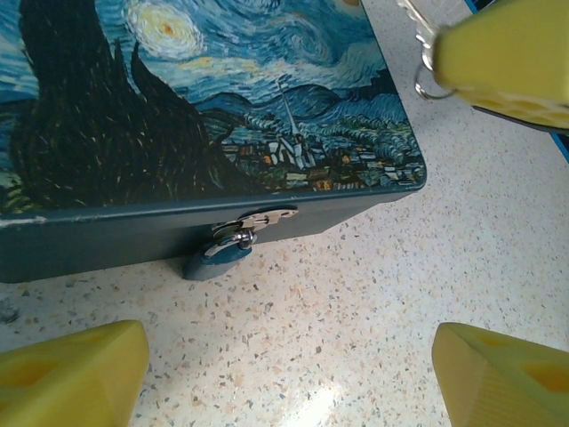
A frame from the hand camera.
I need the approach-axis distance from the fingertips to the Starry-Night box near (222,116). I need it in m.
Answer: 0.043 metres
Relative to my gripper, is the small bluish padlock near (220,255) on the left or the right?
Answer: left
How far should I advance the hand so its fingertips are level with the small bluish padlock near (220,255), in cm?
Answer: 5.0 centimetres
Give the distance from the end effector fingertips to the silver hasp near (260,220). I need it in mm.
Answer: 43 millimetres
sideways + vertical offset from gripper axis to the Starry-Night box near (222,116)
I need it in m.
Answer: left 0.021 metres, up 0.051 metres
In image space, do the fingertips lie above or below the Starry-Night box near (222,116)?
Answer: below
